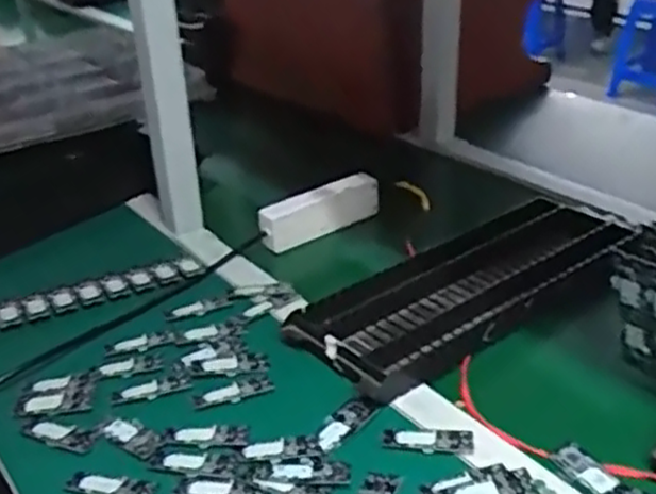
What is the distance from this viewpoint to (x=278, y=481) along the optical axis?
2.014 feet

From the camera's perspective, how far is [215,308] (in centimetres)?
85.1

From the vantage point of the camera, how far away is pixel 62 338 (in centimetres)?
83.8

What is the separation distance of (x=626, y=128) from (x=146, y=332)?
0.970 m

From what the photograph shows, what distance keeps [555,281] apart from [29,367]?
0.545 meters

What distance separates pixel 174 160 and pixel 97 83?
1.067 ft

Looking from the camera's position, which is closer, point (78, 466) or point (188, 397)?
point (78, 466)

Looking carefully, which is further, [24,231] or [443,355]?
[24,231]

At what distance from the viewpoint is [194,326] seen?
82.7cm

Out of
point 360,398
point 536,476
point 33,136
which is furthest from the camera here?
point 33,136

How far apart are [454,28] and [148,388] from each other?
769 millimetres

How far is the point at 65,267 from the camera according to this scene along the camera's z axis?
914 millimetres

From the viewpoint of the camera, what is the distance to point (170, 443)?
66.2cm

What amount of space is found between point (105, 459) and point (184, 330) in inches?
7.88

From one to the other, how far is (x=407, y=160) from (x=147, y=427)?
2.688 feet

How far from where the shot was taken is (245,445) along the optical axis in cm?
65.8

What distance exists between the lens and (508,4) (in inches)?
56.32

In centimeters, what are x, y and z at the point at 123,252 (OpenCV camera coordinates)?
(-25.0, 0.7, 95.1)

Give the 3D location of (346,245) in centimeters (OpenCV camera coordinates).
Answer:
(2.4, -0.2, 103.3)

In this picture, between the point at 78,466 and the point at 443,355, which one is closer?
the point at 78,466

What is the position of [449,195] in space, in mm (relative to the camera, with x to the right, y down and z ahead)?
(198, -84, 1292)

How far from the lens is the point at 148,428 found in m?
0.680

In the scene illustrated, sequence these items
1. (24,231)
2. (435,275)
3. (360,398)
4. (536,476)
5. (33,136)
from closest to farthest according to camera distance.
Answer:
(536,476) → (360,398) → (435,275) → (33,136) → (24,231)
